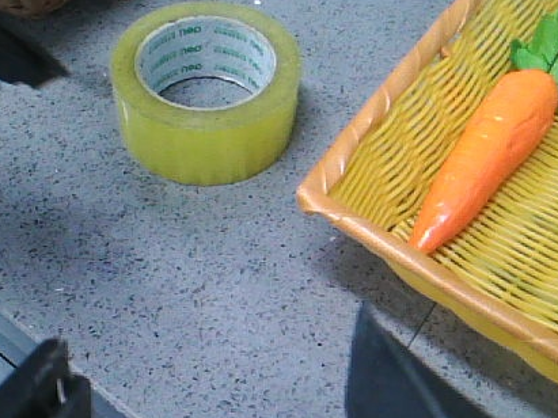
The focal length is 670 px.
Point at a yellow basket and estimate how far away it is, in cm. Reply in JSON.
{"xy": [541, 276], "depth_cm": 34.4}
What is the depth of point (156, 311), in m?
0.34
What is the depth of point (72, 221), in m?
0.38
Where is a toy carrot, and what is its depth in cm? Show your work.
Position in the image: (513, 117)
Edge pixels: (483, 102), (540, 142)
Size in the image = √((540 - 483)² + (142 - 102)²) = 70 px
Physical size ≈ 3.6 cm
Depth = focal length · physical size / size in the image = 670 · 3.6 / 70 = 34.5 cm
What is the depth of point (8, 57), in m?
0.26
